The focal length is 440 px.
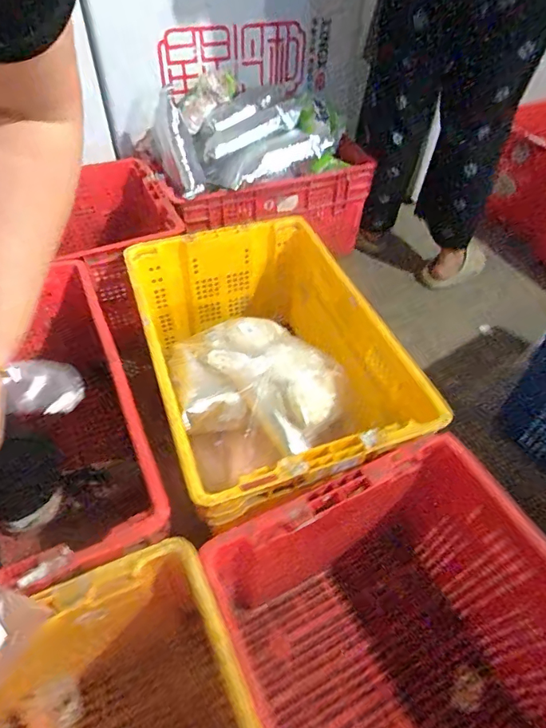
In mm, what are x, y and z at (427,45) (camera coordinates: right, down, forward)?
(349, -719, 1005)

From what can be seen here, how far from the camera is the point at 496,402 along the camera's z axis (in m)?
1.151

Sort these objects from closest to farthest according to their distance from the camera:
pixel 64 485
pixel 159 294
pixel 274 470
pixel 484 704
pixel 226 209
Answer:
pixel 274 470
pixel 484 704
pixel 64 485
pixel 159 294
pixel 226 209

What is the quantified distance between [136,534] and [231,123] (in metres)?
1.042

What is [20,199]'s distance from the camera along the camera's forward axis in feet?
1.036

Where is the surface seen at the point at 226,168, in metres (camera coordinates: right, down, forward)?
(-0.115, -0.483, 1.100)

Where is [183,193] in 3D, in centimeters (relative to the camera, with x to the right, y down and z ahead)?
(-21.0, -40.3, 105.1)

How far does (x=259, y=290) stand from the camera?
3.510ft

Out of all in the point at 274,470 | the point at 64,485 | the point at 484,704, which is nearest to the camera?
the point at 274,470

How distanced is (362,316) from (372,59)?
825mm

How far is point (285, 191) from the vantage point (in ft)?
3.785

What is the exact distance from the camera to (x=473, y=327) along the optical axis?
120.7cm

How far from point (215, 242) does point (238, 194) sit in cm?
21.1

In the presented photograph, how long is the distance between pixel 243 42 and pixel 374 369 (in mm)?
1011

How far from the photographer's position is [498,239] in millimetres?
1187

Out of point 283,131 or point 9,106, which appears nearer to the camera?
point 9,106

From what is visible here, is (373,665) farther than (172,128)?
No

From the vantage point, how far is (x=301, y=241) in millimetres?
979

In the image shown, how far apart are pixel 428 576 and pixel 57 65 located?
2.754 ft

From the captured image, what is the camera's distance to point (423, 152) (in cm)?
120.1

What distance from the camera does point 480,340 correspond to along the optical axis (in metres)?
1.176

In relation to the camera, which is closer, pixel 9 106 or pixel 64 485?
pixel 9 106

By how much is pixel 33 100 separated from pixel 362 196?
108.3 cm
